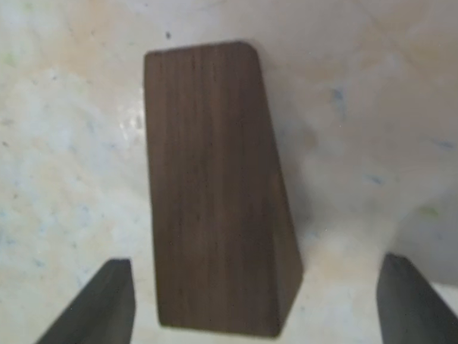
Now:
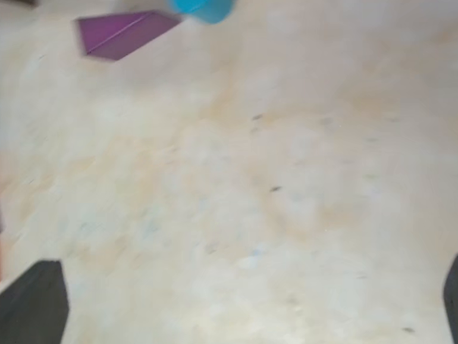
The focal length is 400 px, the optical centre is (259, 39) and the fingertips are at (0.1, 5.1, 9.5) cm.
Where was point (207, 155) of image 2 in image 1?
[73, 136]
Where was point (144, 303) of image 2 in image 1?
[23, 325]
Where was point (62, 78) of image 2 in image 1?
out of view
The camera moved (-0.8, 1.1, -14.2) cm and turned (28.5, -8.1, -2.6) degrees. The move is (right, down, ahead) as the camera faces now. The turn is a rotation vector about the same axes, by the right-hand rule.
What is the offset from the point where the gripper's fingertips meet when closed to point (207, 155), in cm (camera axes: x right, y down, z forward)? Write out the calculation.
Match in image 1: (73, 136)
Lens distortion: small
Corrected for the turn = (73, 136) rotated by (-28.5, 8.1, 2.6) degrees = (87, 373)
Shift in y = 373 - 155 = 218 px
Pixels from centre = 373 - 39 = 334 px
Depth = (focal length · move down - pixels from centre · move ahead) / shift = (400 · 1.1 - 334 · (-14.2)) / 218 = (440 - (-4742.8)) / 218 = 5182.8 / 218 = 23.8 cm
Right of the camera ≈ -3.1 cm
Down from the camera ≈ 6.4 cm
Offset = (right, down, depth) - fingertips = (-3.1, 6.4, 23.8) - (0.1, 5.1, 9.5) = (-3.2, 1.3, 14.3) cm
Between the fingers? no
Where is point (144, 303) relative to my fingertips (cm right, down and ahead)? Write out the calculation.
Match in image 1: (23, 325)
Lens distortion: small
Corrected for the turn = (23, 325) rotated by (-28.5, 8.1, 2.6) degrees = (-75, 752)
Shift in y = 752 - 303 = 449 px
Pixels from centre = 752 - 39 = 713 px
Depth = (focal length · move down - pixels from centre · move ahead) / shift = (400 · 1.1 - 713 · (-14.2)) / 449 = (440 - (-10124.6)) / 449 = 10564.6 / 449 = 23.5 cm
Right of the camera ≈ -6.7 cm
Down from the camera ≈ 14.5 cm
Offset = (right, down, depth) - fingertips = (-6.7, 14.5, 23.5) - (0.1, 5.1, 9.5) = (-6.8, 9.4, 14.0) cm
Between the fingers? no
